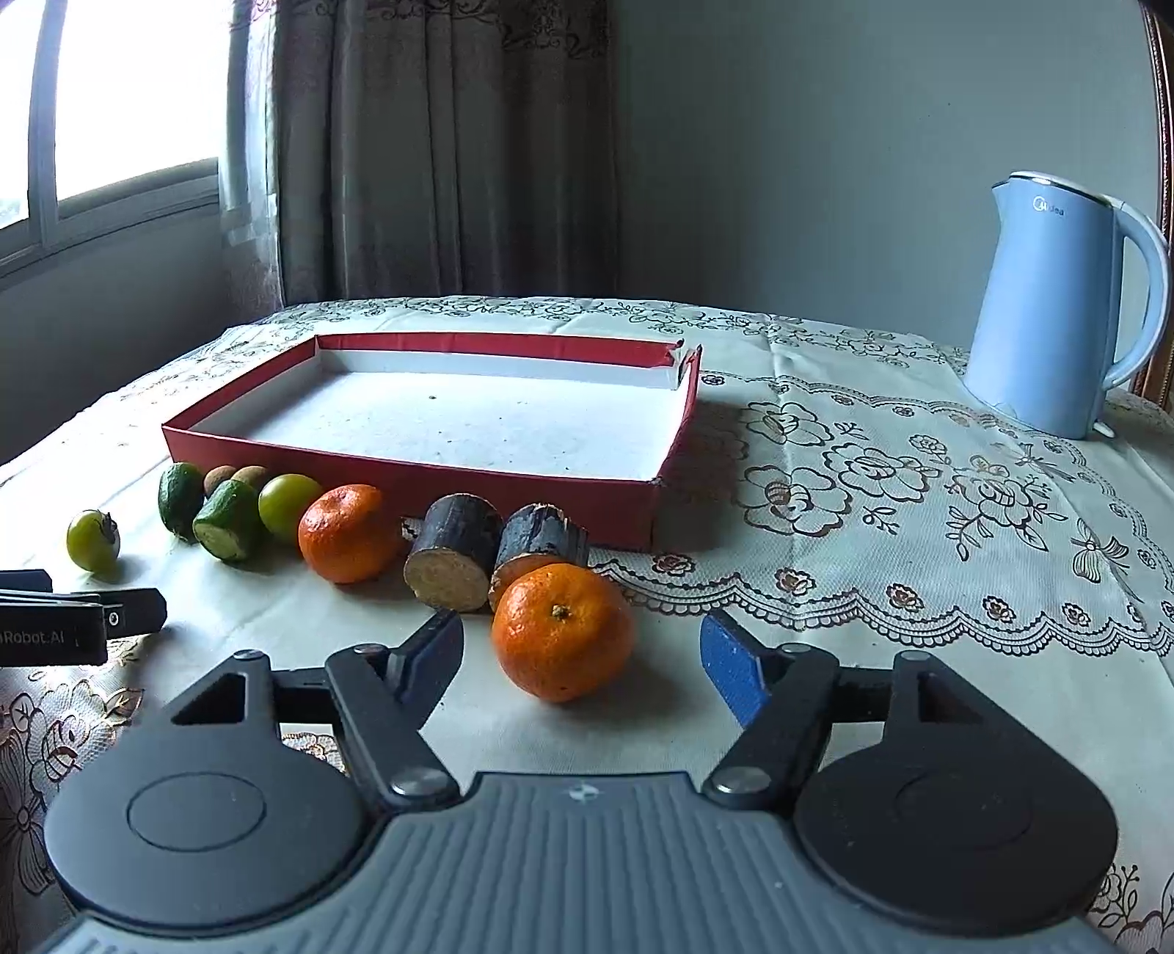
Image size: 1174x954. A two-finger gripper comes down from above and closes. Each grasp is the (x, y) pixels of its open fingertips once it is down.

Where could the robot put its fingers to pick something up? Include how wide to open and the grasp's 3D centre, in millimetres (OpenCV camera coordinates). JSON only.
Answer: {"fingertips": [[461, 662], [666, 654]], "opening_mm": 67, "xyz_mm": [-5, 55, 171]}

